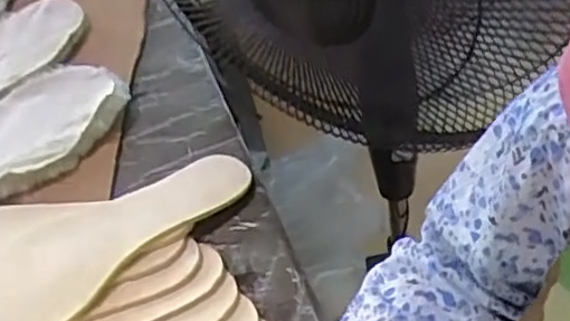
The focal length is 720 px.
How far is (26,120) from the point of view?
2.230 feet

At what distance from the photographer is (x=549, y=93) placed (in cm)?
30.8

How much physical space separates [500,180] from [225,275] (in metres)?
0.309

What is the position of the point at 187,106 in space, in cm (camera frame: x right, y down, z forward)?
(-9.3, -5.1, 70.0)

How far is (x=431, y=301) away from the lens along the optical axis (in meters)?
0.350

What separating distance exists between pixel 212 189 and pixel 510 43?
0.943ft

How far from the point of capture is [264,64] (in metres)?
0.599

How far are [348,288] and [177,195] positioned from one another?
24.73 inches

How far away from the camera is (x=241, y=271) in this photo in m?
0.598

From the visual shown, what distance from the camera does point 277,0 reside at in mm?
523

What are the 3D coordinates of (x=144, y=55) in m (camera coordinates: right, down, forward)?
(-0.140, -0.105, 0.743)

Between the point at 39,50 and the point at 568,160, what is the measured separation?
599mm

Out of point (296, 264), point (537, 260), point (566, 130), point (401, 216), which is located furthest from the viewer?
point (401, 216)

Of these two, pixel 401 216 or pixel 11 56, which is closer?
pixel 11 56

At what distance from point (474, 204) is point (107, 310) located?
335 mm

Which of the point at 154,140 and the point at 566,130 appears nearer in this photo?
the point at 566,130

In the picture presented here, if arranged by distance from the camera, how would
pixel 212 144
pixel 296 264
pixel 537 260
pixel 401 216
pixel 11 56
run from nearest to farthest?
pixel 537 260 < pixel 296 264 < pixel 212 144 < pixel 11 56 < pixel 401 216

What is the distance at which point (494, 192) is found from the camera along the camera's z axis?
321 millimetres

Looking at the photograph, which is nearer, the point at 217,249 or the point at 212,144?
the point at 217,249

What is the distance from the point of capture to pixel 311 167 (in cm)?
126.4

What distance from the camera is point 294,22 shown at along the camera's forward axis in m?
0.530

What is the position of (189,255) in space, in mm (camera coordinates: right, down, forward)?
(-77, 77, 585)

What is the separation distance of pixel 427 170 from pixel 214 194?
0.366 meters
